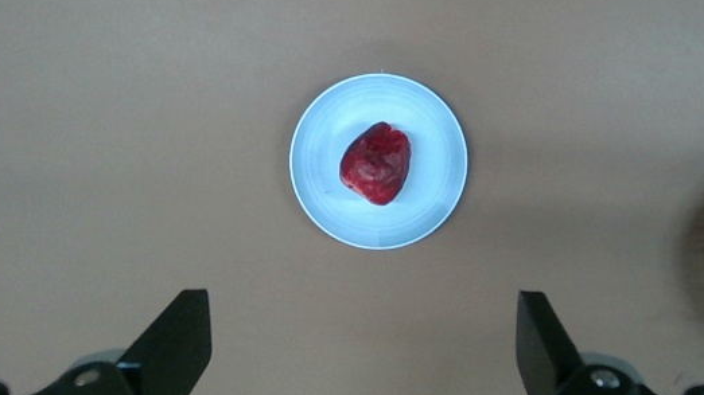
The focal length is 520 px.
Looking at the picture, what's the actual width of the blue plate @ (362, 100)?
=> Approx. 19.9 centimeters
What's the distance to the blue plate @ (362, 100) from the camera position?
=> Approx. 59.6 centimeters
